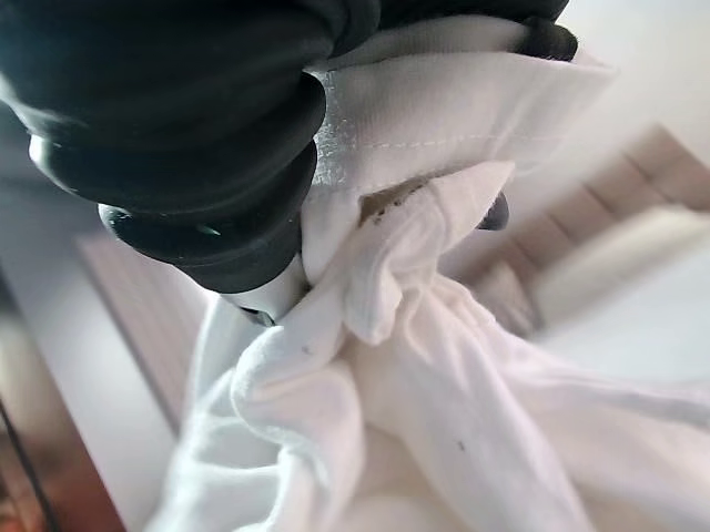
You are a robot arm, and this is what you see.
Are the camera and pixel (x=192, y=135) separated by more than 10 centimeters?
No.
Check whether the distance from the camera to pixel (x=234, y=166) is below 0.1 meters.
Yes.
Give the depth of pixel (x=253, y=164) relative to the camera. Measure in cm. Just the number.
6.2
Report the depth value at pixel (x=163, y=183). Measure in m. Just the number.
0.061
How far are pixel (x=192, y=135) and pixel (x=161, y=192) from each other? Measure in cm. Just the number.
1.1
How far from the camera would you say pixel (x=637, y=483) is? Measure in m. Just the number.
0.117
